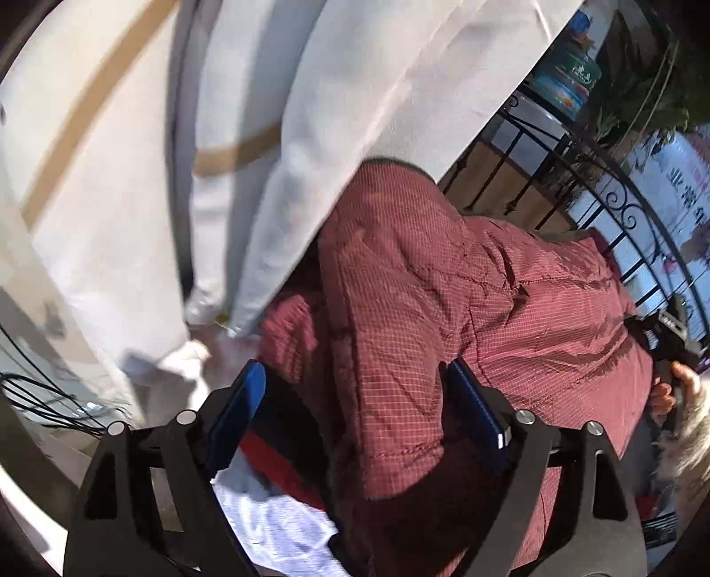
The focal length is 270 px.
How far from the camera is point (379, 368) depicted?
90 millimetres

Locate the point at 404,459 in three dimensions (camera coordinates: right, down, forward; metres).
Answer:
(0.016, 0.055, 0.074)

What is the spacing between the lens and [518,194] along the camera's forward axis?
784 millimetres

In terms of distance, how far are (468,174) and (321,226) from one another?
96.4 cm

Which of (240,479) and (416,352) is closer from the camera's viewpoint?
(416,352)

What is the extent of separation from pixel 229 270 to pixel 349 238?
0.092 meters

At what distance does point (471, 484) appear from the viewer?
6.7 cm

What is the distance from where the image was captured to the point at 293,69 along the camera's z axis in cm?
7.5

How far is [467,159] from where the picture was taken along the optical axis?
864mm

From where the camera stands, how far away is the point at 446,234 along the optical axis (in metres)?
0.148

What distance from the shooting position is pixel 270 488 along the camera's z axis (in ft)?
0.974

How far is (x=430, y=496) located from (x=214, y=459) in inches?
2.63

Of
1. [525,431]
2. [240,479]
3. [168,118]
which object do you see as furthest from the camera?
[240,479]

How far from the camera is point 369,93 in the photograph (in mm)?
75

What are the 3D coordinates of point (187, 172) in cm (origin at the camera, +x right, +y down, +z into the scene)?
(-9.4, -6.6, 12.3)

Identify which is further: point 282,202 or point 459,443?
point 282,202
